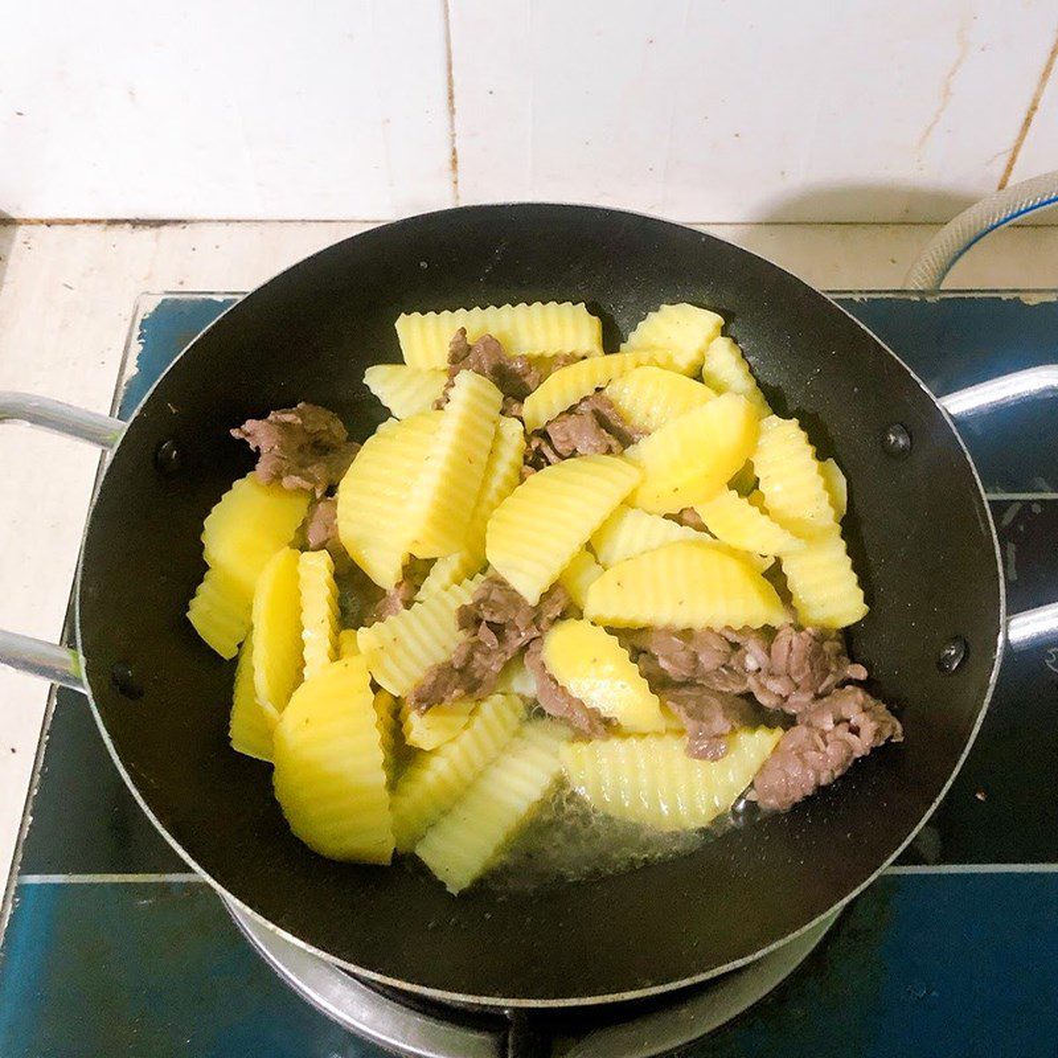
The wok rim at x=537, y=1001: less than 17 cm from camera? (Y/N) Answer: N
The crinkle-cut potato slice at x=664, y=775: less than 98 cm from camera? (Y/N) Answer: Y
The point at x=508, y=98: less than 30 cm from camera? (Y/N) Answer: N
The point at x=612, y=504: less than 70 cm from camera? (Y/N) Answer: Y
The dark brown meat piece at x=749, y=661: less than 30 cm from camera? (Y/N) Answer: N
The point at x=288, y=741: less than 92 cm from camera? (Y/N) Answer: Y
